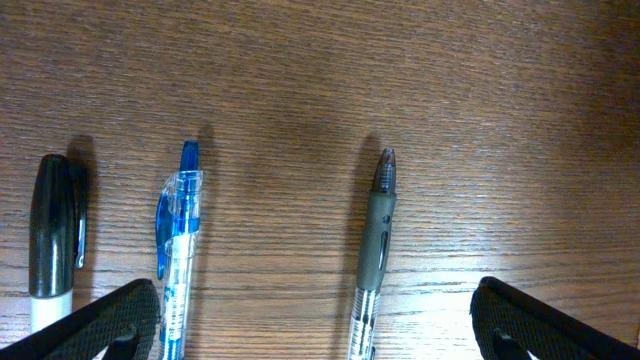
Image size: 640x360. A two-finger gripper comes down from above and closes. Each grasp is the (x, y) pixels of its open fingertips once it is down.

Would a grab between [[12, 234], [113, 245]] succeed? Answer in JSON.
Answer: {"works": true}

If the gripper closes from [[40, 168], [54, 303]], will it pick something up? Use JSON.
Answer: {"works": false, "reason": "too_narrow"}

